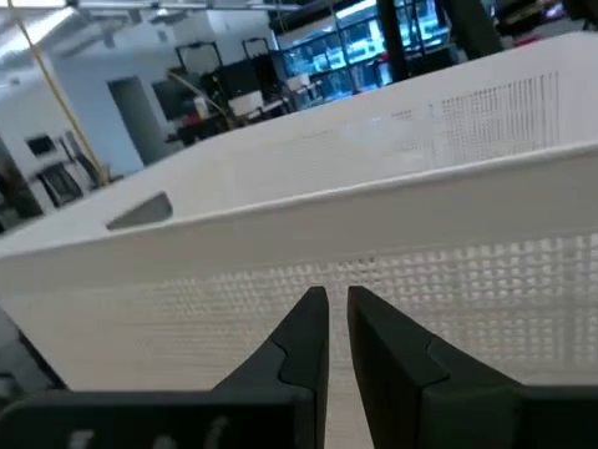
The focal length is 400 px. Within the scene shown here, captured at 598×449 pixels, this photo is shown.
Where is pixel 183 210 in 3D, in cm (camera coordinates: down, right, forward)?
(-1.5, -11.7, 40.9)

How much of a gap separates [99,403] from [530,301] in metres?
0.125

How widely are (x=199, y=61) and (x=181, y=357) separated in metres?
5.724

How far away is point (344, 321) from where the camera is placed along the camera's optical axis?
0.152m

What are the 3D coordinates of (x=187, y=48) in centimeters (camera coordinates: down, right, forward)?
(-231.3, -146.5, 528.0)

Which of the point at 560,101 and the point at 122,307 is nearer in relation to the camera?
the point at 122,307

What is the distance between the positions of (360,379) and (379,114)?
33.1 cm

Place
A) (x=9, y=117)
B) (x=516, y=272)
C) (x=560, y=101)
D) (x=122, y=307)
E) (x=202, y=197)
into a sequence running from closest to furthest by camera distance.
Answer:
(x=516, y=272), (x=122, y=307), (x=560, y=101), (x=202, y=197), (x=9, y=117)

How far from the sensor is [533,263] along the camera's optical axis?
116 millimetres

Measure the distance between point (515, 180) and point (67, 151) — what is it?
18.532 ft

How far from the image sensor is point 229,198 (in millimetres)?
470

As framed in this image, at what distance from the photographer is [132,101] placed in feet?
16.846

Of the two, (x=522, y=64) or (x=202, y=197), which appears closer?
(x=522, y=64)

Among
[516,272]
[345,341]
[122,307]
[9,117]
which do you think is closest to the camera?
[516,272]

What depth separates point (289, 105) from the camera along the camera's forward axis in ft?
16.775

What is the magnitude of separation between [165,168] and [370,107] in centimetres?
21.1

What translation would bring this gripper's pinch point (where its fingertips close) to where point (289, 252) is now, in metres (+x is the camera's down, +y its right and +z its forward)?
(-0.010, -0.013, 0.034)

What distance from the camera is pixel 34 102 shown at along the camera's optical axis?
4.773 meters

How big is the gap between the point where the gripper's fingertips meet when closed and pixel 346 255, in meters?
0.029

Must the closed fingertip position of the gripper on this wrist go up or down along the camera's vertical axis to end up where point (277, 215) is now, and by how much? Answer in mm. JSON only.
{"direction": "up", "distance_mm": 23}

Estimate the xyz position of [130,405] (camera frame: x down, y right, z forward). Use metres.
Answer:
(0.016, -0.015, 0.035)

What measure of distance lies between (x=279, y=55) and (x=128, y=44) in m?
1.932

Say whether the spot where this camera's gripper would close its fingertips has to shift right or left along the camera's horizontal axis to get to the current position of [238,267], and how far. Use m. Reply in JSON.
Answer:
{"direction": "left", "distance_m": 0.033}

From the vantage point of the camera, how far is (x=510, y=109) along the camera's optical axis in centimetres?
34.2

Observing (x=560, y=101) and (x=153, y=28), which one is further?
(x=153, y=28)

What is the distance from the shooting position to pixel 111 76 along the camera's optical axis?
5.049 meters

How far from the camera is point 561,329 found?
12.4cm
